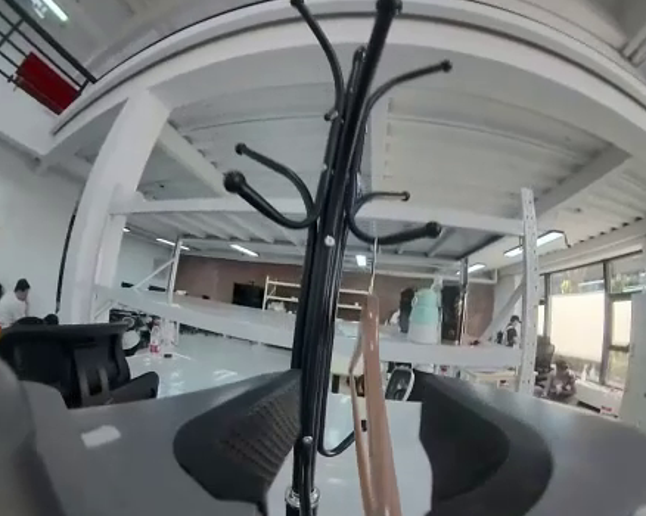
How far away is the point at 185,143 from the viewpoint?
6.740 feet

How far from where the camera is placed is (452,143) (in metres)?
1.519

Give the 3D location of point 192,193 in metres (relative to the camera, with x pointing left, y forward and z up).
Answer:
(2.039, 3.280, 0.984)

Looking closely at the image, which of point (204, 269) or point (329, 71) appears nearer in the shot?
point (329, 71)

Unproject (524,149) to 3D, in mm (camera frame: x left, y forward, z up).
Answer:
(-1594, 1268, 930)

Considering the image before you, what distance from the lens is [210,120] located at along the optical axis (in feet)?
5.783

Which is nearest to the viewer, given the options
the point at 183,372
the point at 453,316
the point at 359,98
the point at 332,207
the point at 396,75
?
the point at 359,98

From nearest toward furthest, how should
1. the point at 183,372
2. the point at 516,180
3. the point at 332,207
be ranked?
the point at 332,207
the point at 183,372
the point at 516,180

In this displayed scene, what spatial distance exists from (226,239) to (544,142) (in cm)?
249.7

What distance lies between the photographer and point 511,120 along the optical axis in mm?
1098

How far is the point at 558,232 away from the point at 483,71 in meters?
2.258

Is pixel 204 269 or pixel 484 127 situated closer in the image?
pixel 484 127

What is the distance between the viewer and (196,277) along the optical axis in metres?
5.151

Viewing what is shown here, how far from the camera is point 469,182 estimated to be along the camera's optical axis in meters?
1.913

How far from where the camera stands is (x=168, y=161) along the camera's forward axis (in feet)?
7.923

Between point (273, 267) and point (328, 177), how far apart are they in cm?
472.7

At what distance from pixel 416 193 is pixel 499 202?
1.036 m

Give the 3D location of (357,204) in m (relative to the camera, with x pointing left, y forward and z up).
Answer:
(-0.046, 0.301, 0.075)

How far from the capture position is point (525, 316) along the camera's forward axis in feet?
1.621

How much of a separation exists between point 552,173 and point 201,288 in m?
6.404

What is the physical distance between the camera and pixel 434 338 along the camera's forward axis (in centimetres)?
58.5

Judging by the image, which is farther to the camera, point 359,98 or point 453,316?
point 453,316

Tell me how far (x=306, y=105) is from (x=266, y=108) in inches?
12.95
